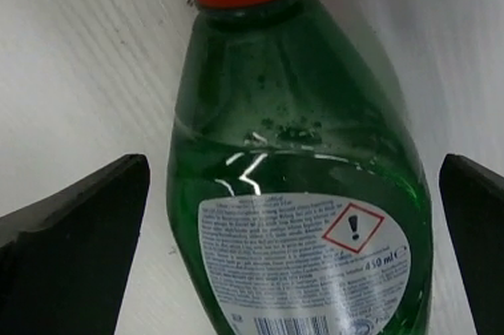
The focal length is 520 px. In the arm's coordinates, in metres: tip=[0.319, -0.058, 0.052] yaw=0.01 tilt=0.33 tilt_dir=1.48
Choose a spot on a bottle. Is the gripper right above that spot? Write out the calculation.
Bottle: pixel (299, 204)
Where the gripper would land: (291, 167)
Gap right in the picture ~ 0.003 m
Gap up in the picture ~ -0.012 m
Picture right, in the arm's axes = (cos(yaw), sin(yaw)) = (cos(0.01), sin(0.01)) = (1.000, 0.010)
Picture up, in the arm's axes = (-sin(yaw), cos(yaw)) = (-0.010, 1.000)
Move = gap right * picture right + gap up * picture up = 0.003 * (1.000, 0.010) + (-0.012) * (-0.010, 1.000) = (0.003, -0.012) m
Target = tip + move = (0.319, -0.058) + (0.003, -0.012) = (0.322, -0.070) m
Distance to move = sqrt(0.003**2 + (-0.012)**2) = 0.012 m
Lined up (within 0.02 m)? 0.012 < 0.02, so yes
